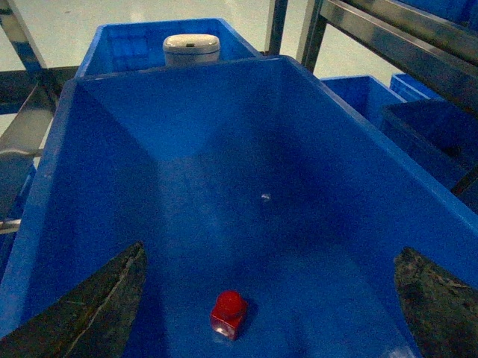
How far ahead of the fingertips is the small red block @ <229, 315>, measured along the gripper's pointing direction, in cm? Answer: Around 11.6 cm.
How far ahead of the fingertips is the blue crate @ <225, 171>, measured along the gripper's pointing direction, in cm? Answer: Around 40.1 cm.
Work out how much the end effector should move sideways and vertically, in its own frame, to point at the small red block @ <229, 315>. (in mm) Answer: Left by 26 mm; down by 195 mm.
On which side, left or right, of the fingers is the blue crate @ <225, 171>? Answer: Left.
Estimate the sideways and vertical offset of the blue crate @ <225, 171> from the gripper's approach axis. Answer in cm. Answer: Left by 5.1 cm; down by 18.0 cm.
